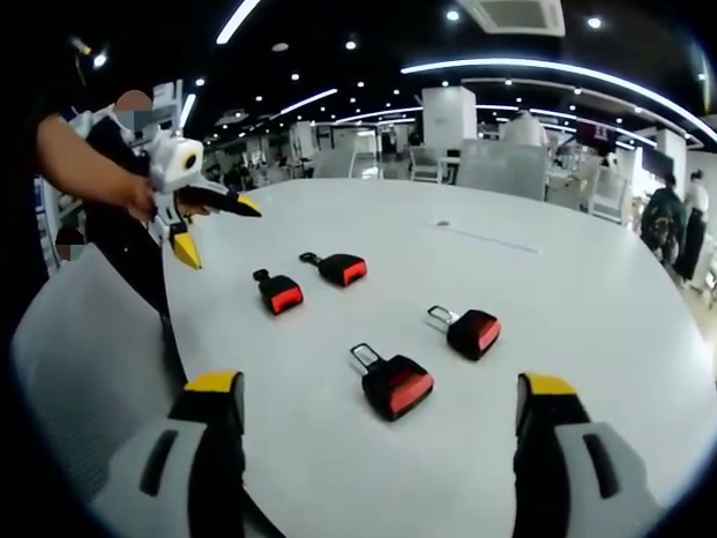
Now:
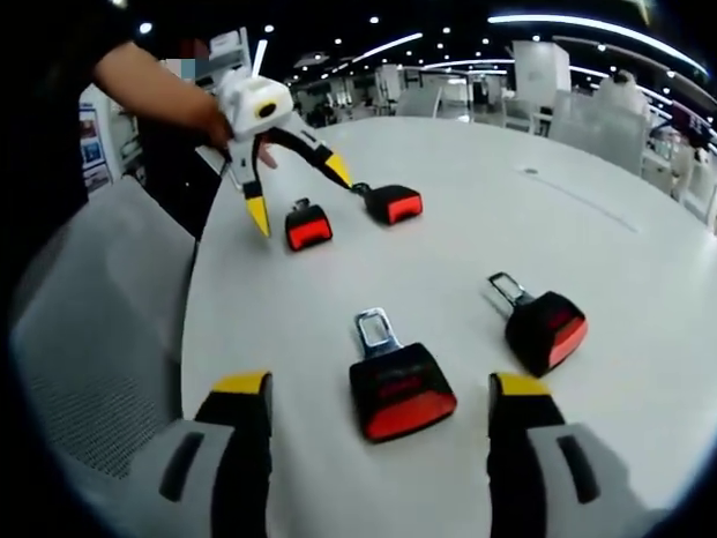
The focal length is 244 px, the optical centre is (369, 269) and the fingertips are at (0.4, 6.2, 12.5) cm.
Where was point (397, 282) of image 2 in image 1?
[365, 324]
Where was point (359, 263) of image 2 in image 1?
[332, 317]
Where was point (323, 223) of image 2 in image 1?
[296, 290]
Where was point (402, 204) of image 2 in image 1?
[352, 270]
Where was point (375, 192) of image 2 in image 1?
[326, 261]
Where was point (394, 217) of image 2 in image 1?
[347, 280]
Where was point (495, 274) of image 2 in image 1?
[431, 307]
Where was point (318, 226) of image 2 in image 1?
[292, 293]
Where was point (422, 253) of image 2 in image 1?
[375, 303]
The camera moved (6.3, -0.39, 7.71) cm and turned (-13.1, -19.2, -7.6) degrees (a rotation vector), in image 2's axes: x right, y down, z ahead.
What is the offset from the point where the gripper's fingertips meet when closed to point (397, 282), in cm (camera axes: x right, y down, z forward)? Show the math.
In image 1: (365, 324)
Lens distortion: small
Without the rotation = (365, 324) rotated by (13.1, 19.2, 7.6) degrees = (445, 273)
Disparity in x = 445 - 397 = 48 px
Pixels from centre = 445 - 369 = 76 px
Depth = (focal length × move right - pixels from centre × move ahead) / disparity = (244 × 6.3 - 76 × 7.71) / 48 = (1537.2 - 585.96) / 48 = 951.24 / 48 = 19.8 cm
Right of the camera = (x - centre x) × depth / focal length = (397 - 369) × 19.8 / 244 = 2.3 cm
Down from the camera = (y - centre y) × depth / focal length = (282 - 269) × 19.8 / 244 = 1.1 cm
From the fingertips = (right, down, depth) - fingertips = (2.3, 1.1, 19.8) - (0.4, 6.2, 12.5) = (1.9, -5.1, 7.3) cm
Between the fingers? no
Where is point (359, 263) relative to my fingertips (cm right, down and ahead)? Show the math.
In image 1: (332, 317)
Lens distortion: small
Without the rotation = (332, 317) rotated by (13.1, 19.2, 7.6) degrees = (412, 261)
Disparity in x = 412 - 359 = 53 px
Pixels from centre = 412 - 369 = 43 px
Depth = (focal length × move right - pixels from centre × move ahead) / disparity = (244 × 6.3 - 43 × 7.71) / 53 = (1537.2 - 331.53) / 53 = 1205.67 / 53 = 22.7 cm
Right of the camera = (x - centre x) × depth / focal length = (359 - 369) × 22.7 / 244 = -0.9 cm
Down from the camera = (y - centre y) × depth / focal length = (263 - 269) × 22.7 / 244 = -0.6 cm
From the fingertips = (right, down, depth) - fingertips = (-0.9, -0.6, 22.7) - (0.4, 6.2, 12.5) = (-1.3, -6.8, 10.2) cm
Between the fingers? no
